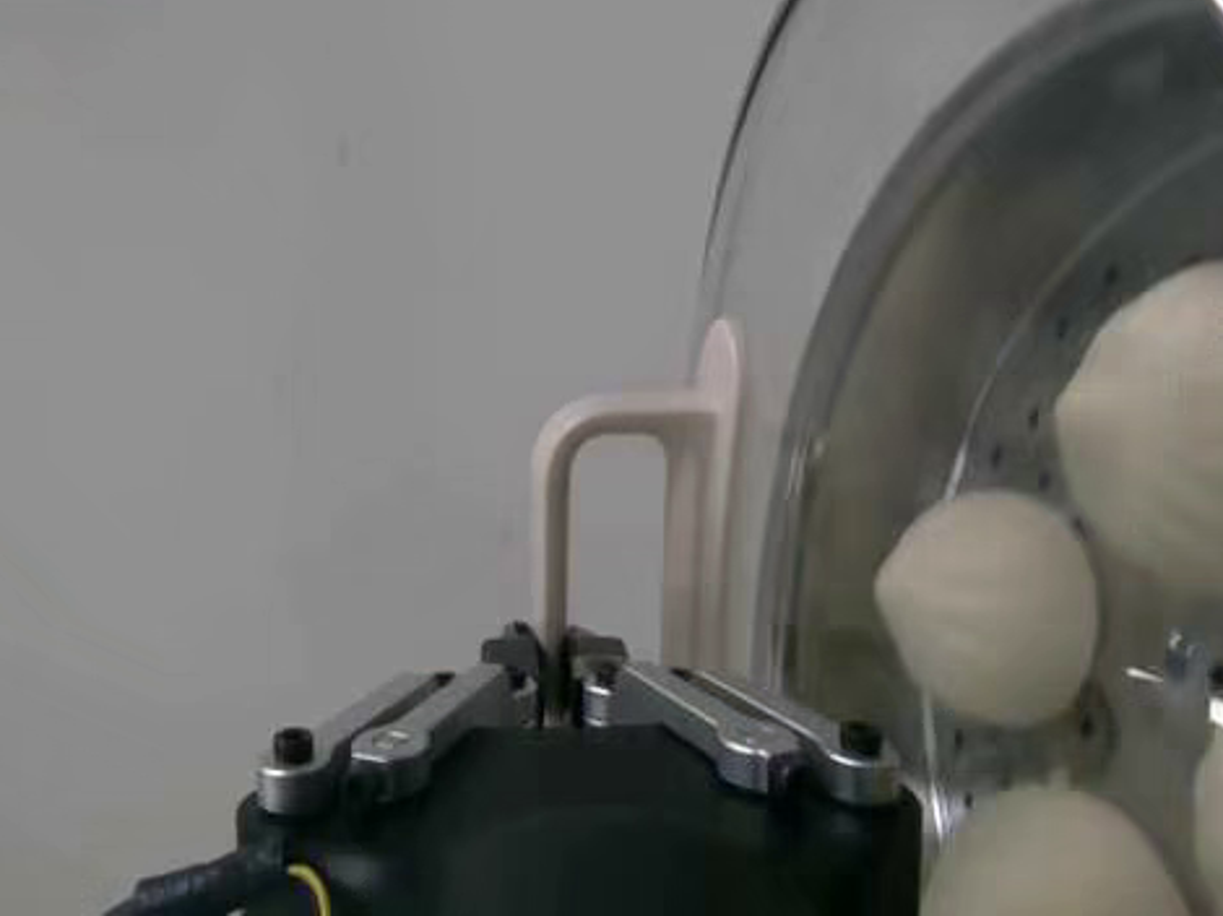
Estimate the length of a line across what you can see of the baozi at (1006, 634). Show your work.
Actual span ≈ 7.4 cm
Endpoints: (947, 501), (1045, 723)
Apparent span = √((1045 - 947)² + (723 - 501)²) = 243 px
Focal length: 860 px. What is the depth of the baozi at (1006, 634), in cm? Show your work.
Depth = focal length · actual span / apparent span = 860 · 7.4 / 243 = 26.2 cm
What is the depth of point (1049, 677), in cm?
25.7
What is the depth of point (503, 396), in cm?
55.3
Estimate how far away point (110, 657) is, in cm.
59.9
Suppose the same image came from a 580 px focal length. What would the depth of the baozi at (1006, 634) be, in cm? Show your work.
Depth = focal length · actual span / apparent span = 580 · 7.4 / 243 = 17.7 cm
